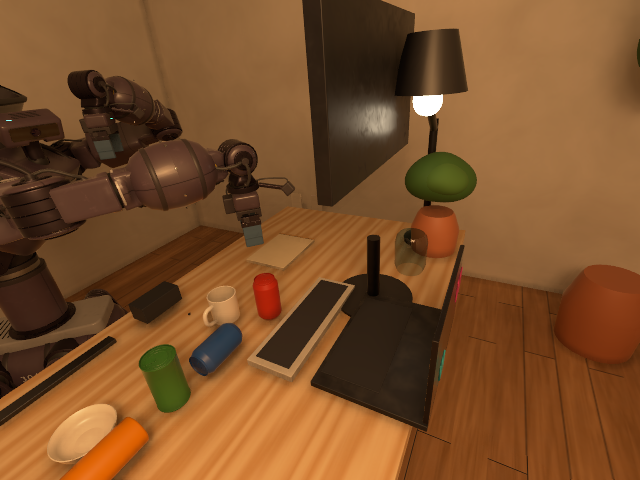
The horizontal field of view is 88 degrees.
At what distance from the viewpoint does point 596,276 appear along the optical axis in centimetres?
155.3

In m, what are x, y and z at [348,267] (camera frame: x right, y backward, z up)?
(0.095, -1.102, -0.092)

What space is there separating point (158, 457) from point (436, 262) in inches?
35.30

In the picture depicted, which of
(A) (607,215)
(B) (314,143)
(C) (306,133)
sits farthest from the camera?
(C) (306,133)

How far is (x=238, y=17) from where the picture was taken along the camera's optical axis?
221.7cm

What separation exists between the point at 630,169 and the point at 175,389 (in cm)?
216.3

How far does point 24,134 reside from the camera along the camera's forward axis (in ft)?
2.89

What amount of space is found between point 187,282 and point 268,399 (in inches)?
21.99

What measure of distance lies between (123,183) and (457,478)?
1405 millimetres

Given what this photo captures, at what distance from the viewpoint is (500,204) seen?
197.6cm

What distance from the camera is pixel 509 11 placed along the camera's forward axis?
1581 mm

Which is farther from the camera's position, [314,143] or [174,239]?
[174,239]

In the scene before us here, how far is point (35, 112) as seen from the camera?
91.5cm

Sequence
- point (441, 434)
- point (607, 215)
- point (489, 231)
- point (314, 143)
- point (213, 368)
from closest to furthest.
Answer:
point (314, 143) < point (213, 368) < point (441, 434) < point (607, 215) < point (489, 231)

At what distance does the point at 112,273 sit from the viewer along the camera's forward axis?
2.63 metres

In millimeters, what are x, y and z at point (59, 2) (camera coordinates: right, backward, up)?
(-1626, -2062, 1482)

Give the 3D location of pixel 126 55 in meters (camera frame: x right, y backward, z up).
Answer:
(-1.445, -2.467, 1.378)

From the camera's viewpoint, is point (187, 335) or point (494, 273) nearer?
point (187, 335)

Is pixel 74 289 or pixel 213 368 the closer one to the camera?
pixel 213 368

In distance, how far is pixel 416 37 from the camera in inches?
28.28

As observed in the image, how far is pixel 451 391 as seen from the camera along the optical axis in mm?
1494

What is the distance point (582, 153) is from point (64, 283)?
330.5 cm

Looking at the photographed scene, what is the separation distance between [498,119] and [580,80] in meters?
0.36
